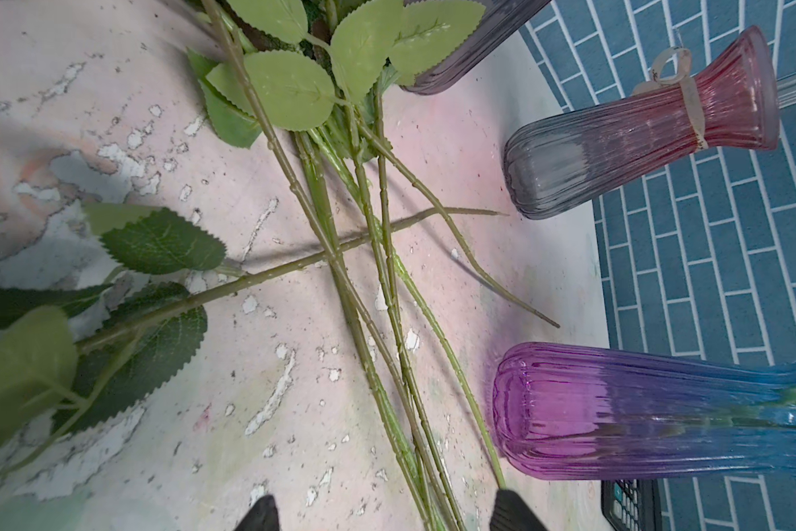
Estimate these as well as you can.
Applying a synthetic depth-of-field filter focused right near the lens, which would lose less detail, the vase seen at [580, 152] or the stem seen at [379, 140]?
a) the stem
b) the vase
a) the stem
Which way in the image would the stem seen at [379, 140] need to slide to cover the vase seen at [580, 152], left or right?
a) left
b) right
b) right
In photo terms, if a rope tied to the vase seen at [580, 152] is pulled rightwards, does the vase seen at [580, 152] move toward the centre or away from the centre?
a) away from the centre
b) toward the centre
a) away from the centre
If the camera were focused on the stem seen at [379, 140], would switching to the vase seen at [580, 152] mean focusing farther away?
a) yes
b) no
a) yes
